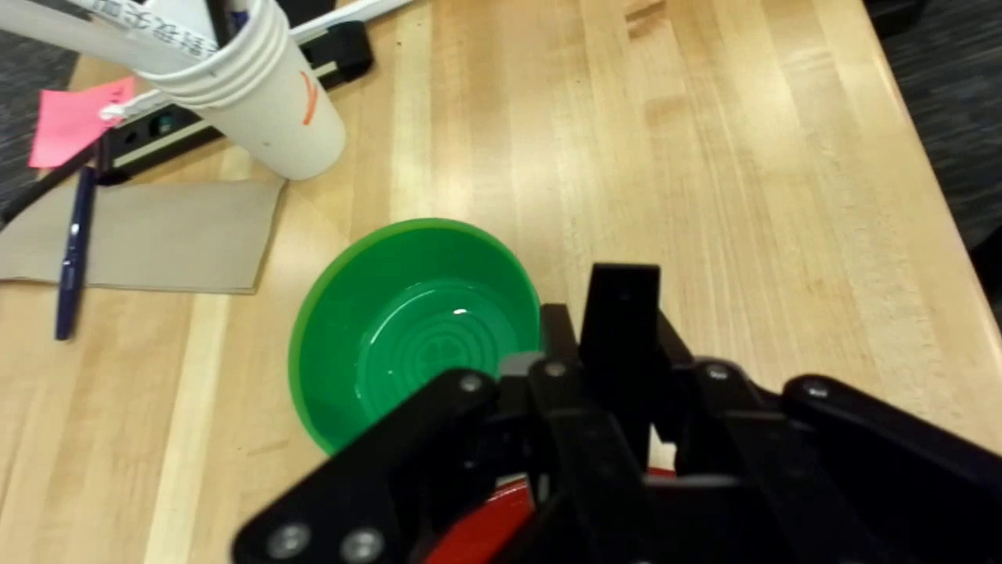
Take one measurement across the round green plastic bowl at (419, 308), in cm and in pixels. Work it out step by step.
Actual span ≈ 12.1 cm
Opposite edges: (290, 372), (520, 264)
Span in pixels = √((520 - 290)² + (372 - 264)²) = 254 px
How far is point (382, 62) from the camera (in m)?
0.420
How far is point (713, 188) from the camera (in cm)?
31.3
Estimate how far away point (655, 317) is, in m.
0.145
